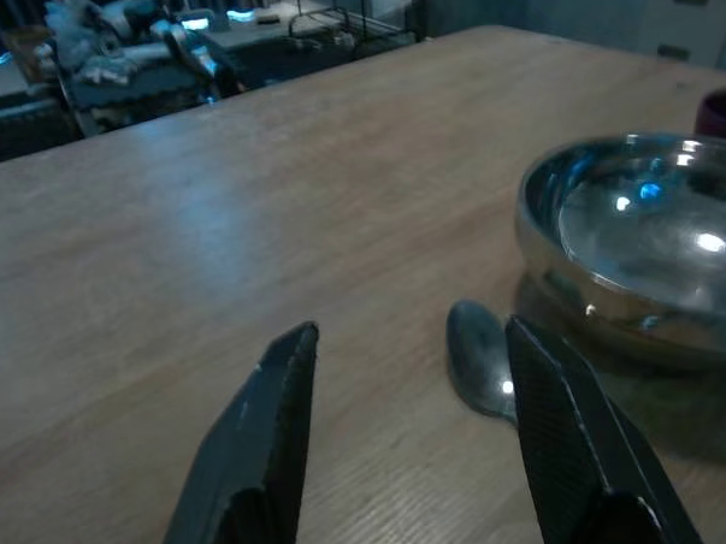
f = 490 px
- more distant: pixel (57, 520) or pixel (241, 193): Pixel (241, 193).
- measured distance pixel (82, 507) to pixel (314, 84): 54.1 centimetres.
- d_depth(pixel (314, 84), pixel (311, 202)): 23.7 centimetres.
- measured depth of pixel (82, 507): 20.1 centimetres.
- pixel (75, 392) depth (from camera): 25.0 centimetres.
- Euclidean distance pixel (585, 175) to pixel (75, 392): 29.9 centimetres.
